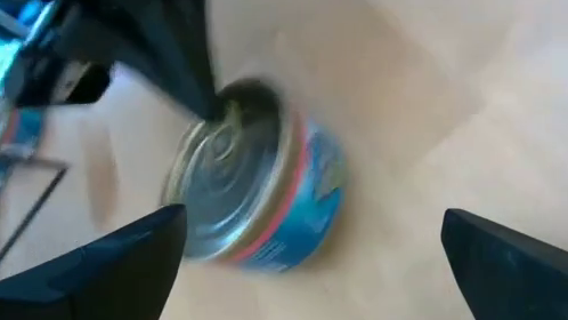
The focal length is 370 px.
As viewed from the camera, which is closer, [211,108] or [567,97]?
[567,97]

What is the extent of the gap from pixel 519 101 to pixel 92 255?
14.7cm

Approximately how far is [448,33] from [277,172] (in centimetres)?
9.7

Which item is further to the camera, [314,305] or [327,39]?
[327,39]

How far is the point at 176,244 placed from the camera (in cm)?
9.7

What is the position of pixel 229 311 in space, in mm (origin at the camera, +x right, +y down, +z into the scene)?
(-30, 83, 202)

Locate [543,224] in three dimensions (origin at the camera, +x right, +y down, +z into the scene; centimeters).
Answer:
(8.8, 2.2, 12.5)

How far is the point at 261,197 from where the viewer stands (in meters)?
0.139

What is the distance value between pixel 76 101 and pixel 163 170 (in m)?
0.074

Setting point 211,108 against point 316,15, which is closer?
point 211,108

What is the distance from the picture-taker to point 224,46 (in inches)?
10.25

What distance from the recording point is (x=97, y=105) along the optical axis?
37.1cm

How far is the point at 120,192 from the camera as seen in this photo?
0.999 ft

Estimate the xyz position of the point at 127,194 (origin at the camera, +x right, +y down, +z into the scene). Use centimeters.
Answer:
(-12.7, 2.8, 29.6)

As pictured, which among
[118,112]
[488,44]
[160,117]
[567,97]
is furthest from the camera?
[118,112]

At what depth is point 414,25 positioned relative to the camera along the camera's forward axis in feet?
0.563

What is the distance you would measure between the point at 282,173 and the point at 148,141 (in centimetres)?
19.1

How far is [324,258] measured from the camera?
173mm

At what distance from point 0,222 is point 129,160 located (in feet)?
1.004

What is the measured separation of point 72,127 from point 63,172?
50 mm

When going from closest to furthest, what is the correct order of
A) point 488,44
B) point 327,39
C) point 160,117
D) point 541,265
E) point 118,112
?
point 541,265
point 488,44
point 327,39
point 160,117
point 118,112

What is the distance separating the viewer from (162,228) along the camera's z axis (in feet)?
0.286

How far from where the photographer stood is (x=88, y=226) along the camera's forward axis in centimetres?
32.5
